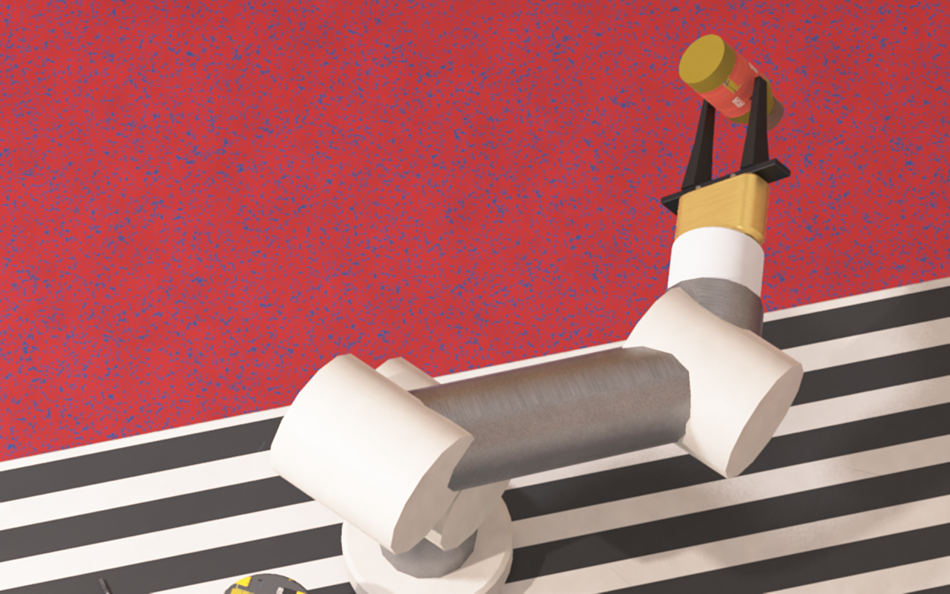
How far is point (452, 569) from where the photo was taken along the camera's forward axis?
2.94m

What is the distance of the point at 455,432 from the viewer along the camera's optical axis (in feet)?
8.88

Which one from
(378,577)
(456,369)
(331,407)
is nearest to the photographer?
(331,407)

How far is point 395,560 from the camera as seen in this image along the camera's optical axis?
2.94 meters

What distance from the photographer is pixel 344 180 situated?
4.15 meters

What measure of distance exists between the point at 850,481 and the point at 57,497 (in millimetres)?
640

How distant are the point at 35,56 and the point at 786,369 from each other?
1.62 meters

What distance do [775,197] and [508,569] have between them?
1.24m

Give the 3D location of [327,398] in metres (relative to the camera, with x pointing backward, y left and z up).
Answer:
(-2.707, 0.106, -0.073)

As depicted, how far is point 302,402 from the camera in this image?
2.71 meters

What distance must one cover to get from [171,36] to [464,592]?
1441 millimetres

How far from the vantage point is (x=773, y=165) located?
291.6 cm

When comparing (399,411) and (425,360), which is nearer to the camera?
(399,411)

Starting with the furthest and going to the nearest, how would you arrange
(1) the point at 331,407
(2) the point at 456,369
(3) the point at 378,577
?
1. (2) the point at 456,369
2. (3) the point at 378,577
3. (1) the point at 331,407

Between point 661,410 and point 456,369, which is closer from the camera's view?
point 661,410

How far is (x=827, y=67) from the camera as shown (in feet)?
13.81

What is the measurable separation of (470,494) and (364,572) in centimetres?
18.3

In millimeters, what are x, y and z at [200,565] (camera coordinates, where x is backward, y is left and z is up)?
(-2994, 220, -214)

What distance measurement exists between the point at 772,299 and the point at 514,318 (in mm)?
281

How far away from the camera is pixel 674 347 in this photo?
281.7 cm

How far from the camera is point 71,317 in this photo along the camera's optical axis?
406.7cm

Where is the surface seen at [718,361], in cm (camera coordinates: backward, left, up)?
(-281.1, -18.3, -4.9)

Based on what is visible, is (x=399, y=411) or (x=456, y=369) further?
(x=456, y=369)
